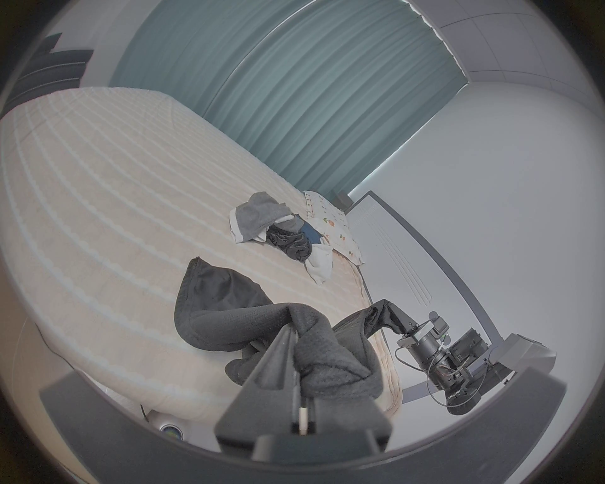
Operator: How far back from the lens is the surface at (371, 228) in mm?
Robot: ~1143 millimetres
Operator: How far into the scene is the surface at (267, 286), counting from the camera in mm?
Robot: ~440 millimetres
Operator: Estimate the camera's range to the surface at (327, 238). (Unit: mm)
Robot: ~956 millimetres
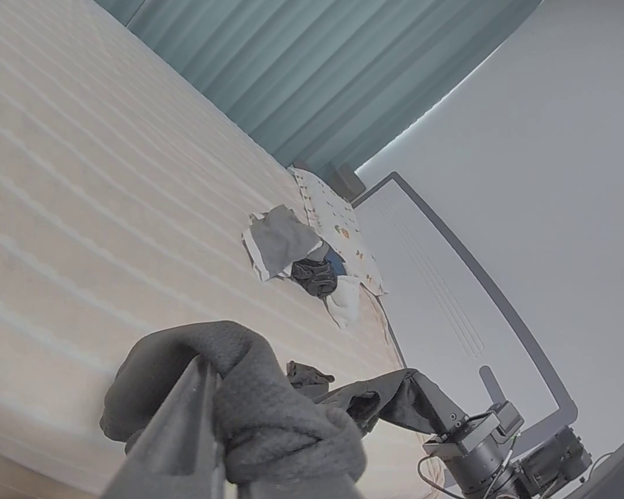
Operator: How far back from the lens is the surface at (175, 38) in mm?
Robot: ~1295 millimetres
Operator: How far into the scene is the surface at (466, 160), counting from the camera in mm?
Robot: ~1499 millimetres
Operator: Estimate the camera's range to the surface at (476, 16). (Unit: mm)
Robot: ~1563 millimetres
